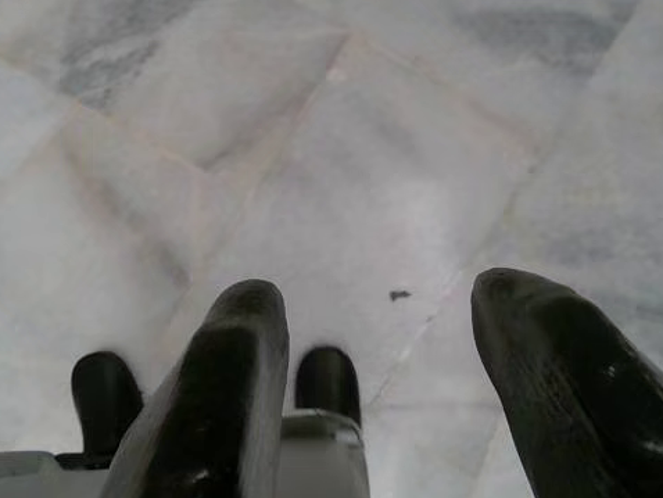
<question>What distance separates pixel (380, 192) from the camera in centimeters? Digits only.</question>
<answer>65.9</answer>
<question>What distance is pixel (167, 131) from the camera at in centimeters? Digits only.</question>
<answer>67.9</answer>
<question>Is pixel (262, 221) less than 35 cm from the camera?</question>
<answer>No.</answer>
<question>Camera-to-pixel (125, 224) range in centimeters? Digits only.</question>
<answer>66.7</answer>
